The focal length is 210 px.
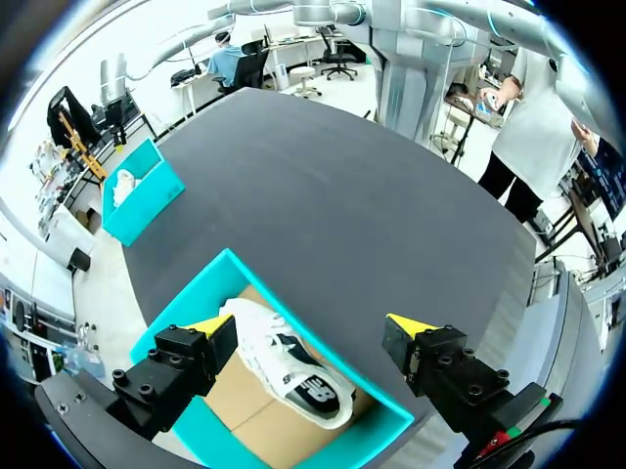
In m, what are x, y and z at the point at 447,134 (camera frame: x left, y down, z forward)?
(-1.477, -1.146, 1.676)

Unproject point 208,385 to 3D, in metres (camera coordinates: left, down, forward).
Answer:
(0.044, 0.063, 0.065)

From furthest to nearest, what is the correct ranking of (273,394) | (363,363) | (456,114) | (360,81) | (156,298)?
(360,81) → (456,114) → (156,298) → (363,363) → (273,394)

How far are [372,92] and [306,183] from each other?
9.348 ft

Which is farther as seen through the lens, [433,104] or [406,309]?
[433,104]

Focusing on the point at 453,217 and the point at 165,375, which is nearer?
the point at 165,375

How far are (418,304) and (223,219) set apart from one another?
504 mm

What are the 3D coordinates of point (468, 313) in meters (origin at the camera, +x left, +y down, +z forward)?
(-0.344, 0.162, 0.338)

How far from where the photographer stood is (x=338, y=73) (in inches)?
109.26

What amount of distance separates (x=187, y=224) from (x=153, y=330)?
0.344 meters

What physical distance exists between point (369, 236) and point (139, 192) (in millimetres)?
659

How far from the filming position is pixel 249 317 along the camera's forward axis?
309mm

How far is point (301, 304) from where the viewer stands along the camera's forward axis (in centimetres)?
39.1

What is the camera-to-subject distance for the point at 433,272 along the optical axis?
39.3cm

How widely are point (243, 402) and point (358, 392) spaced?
0.732 ft

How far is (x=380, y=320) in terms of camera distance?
36.1cm

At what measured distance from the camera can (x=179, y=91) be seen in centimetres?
202.8

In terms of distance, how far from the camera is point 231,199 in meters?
0.537

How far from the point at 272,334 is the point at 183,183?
612 millimetres

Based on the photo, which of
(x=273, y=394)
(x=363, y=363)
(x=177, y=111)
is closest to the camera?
(x=273, y=394)

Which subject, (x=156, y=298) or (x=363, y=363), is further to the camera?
(x=156, y=298)

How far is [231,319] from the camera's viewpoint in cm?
10.1

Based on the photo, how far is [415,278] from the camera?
0.392 metres
